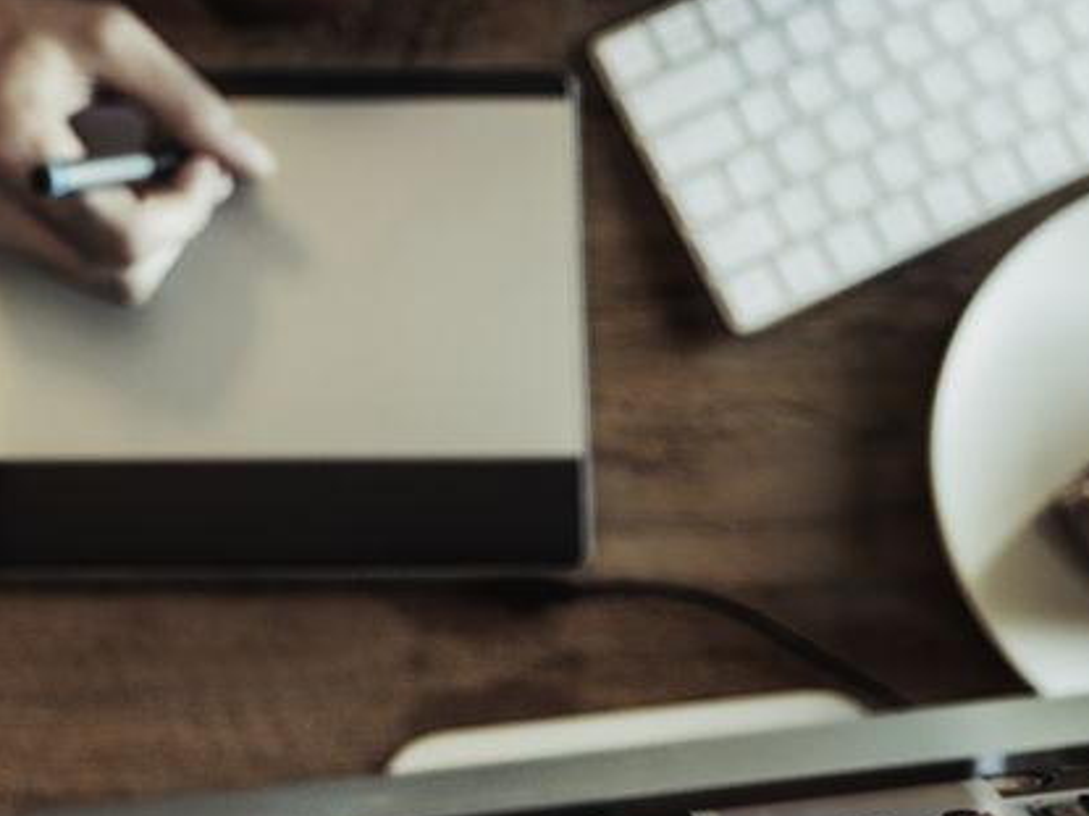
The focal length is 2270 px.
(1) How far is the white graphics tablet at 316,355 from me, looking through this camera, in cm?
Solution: Estimated at 82.1 cm.
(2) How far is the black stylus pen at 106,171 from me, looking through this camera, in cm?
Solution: Estimated at 79.0 cm.
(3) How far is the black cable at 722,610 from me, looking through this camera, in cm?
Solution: Estimated at 83.1 cm.
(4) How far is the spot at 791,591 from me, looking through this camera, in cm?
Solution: Estimated at 83.2 cm.
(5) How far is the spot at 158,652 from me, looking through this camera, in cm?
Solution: Estimated at 83.6 cm.
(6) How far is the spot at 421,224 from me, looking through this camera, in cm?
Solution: Estimated at 82.5 cm.
